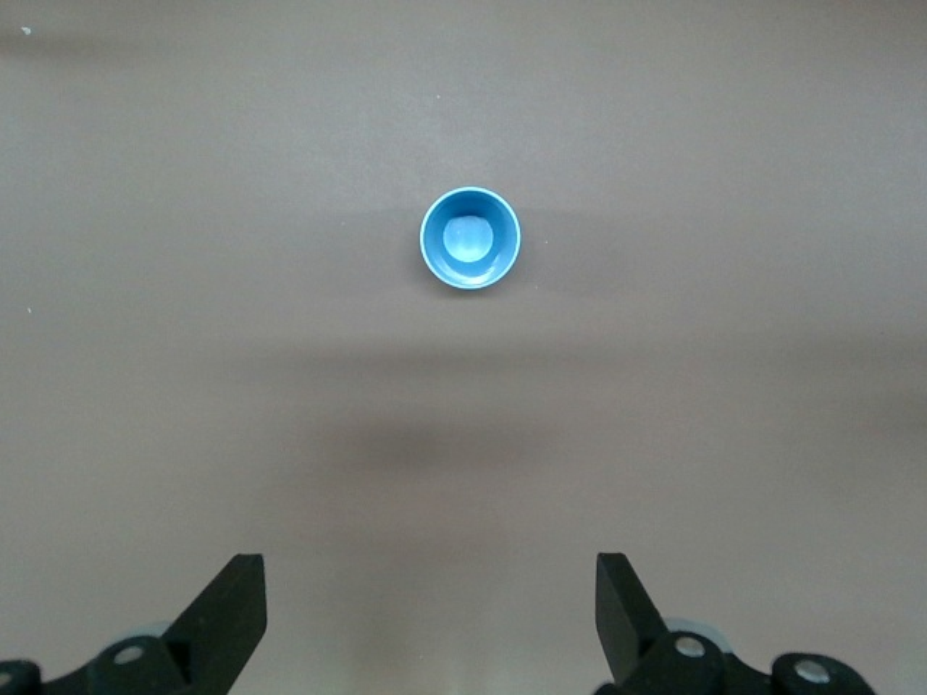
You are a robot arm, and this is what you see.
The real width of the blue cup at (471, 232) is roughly 8.8 cm.
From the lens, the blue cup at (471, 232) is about 53.1 cm away.
